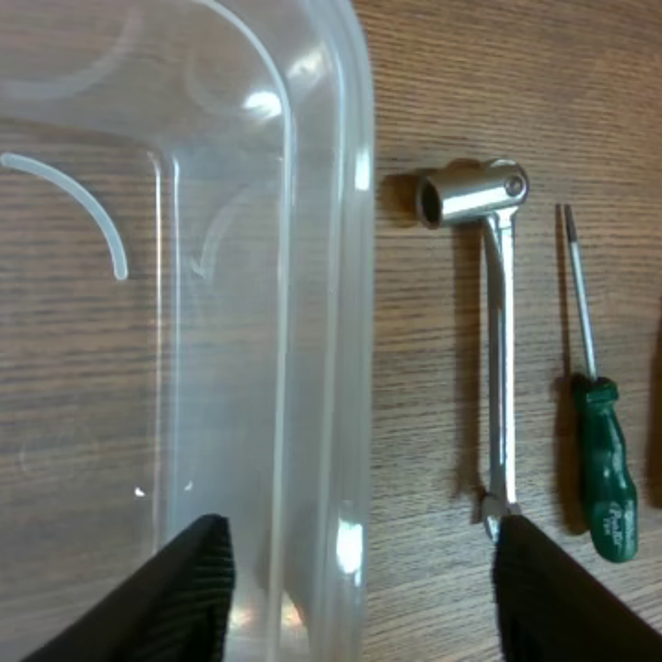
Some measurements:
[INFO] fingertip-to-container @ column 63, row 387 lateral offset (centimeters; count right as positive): -7.6
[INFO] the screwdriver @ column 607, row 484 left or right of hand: right
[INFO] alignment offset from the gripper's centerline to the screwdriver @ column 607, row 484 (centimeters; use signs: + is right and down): 8.7, 7.2
